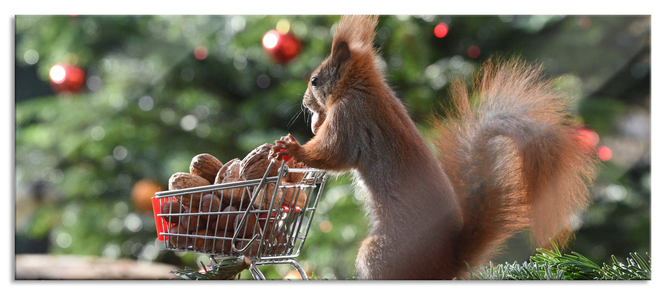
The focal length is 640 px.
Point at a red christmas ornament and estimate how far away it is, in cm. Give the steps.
Location: (281, 46)
Endpoints: (262, 39), (299, 52)
Size in pixels = √((299 − 262)² + (52 − 39)²) = 39 px
Real size ≈ 5.4 cm
Depth = focal length × real size ÷ size in pixels = 640 × 5.4 ÷ 39 = 88.6 cm
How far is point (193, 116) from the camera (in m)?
1.068
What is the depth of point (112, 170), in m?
1.070
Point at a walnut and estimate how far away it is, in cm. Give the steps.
Location: (258, 163)
Endpoints: (240, 175), (272, 146)
Size in pixels = √((272 − 240)² + (175 − 146)²) = 43 px
Real size ≈ 3.9 cm
Depth = focal length × real size ÷ size in pixels = 640 × 3.9 ÷ 43 = 58.0 cm
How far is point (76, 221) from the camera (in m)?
1.036
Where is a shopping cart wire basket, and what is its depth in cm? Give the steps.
Location: (242, 218)
Endpoints: (156, 226), (315, 210)
Size in pixels = √((315 − 156)² + (226 − 210)²) = 160 px
Real size ≈ 14.3 cm
Depth = focal length × real size ÷ size in pixels = 640 × 14.3 ÷ 160 = 57.2 cm
